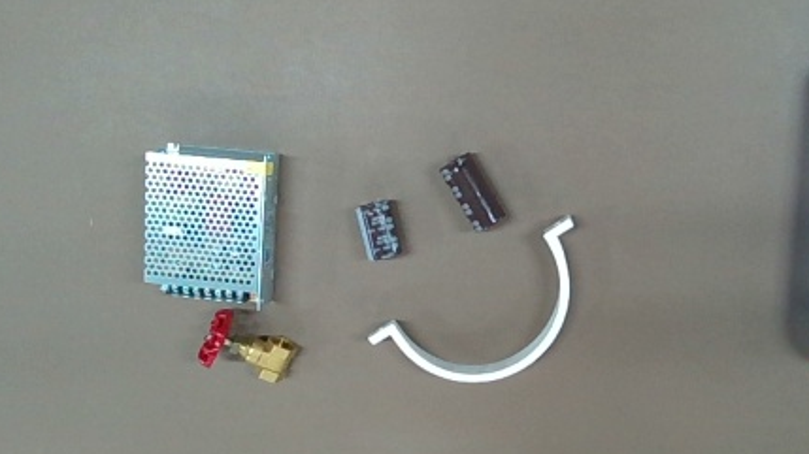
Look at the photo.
Q: gripper aperture needed for the perforated metal power supply? Tell me briefly.
A: Around 0.105 m across.
Q: How far is the white curved bracket from me, looking through this camera? Tell me briefly.
A: I'd say 0.627 m.
Q: Calculate the distance from the white curved bracket at (449, 370) to the perforated metal power supply at (212, 198). Tell me briefly.
A: The distance is about 0.243 m.
